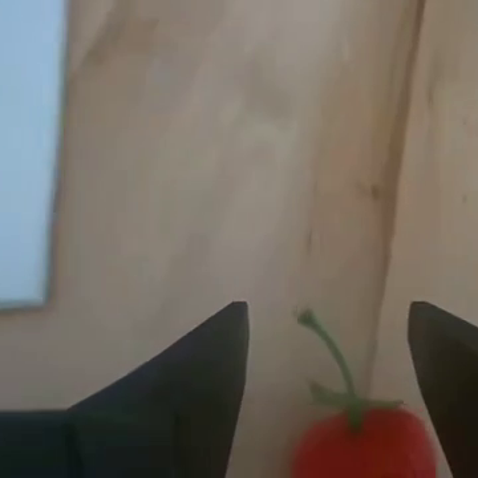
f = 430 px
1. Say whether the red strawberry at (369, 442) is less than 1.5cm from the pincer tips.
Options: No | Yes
No
